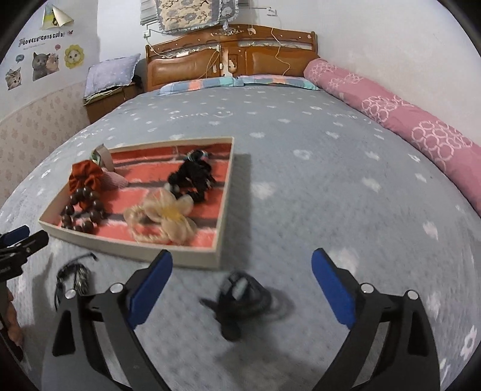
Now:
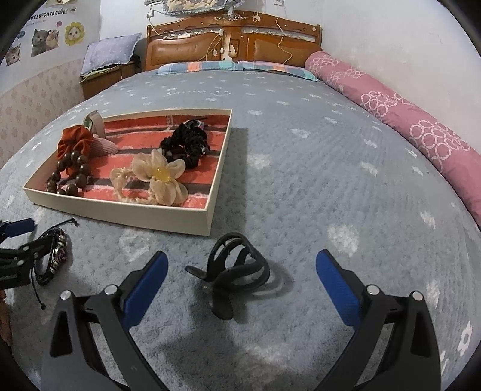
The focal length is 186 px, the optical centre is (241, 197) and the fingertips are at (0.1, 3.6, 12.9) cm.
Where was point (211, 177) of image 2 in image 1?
[218, 211]
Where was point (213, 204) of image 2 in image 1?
[220, 239]
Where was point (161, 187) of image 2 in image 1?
[172, 226]
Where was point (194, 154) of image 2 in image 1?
[200, 190]
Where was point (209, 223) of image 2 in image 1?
[218, 257]
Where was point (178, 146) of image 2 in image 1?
[184, 179]
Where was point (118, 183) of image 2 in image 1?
[131, 222]
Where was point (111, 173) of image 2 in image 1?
[124, 211]
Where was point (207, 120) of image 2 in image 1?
[211, 148]
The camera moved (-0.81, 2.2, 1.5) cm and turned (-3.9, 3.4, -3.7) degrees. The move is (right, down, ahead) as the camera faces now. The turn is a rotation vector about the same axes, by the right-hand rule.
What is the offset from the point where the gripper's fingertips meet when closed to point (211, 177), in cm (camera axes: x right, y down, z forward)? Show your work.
Same point in image 1: (218, 211)
Lens distortion: small
Without the rotation = (218, 211) rotated by (3.9, -3.4, 3.7) degrees = (206, 197)
Shift in y = 197 - 177 = 20 px
Pixels from centre = 197 - 197 = 0 px
Depth = (focal length × move down - pixels from centre × move ahead) / shift = (186 × 2.2 - 0 × 1.5) / 20 = (409.2 - 0) / 20 = 409.2 / 20 = 20.5 cm
Right of the camera = (x - centre x) × depth / focal length = (211 - 241) × 20.5 / 186 = -3.3 cm
Down from the camera = (y - centre y) × depth / focal length = (177 - 197) × 20.5 / 186 = -2.2 cm
Offset = (right, down, depth) - fingertips = (-3.3, -2.2, 20.5) - (0.1, 3.6, 12.9) = (-3.4, -5.8, 7.6) cm
Between the fingers? no
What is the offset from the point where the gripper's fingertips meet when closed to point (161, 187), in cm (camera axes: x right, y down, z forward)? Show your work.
Same point in image 1: (172, 226)
Lens distortion: too large to triangulate
Estimated depth ≈ 16.9 cm
Right of the camera ≈ -7.7 cm
Down from the camera ≈ -0.9 cm
Offset = (right, down, depth) - fingertips = (-7.7, -0.9, 16.9) - (0.1, 3.6, 12.9) = (-7.8, -4.5, 4.0) cm
Between the fingers? no
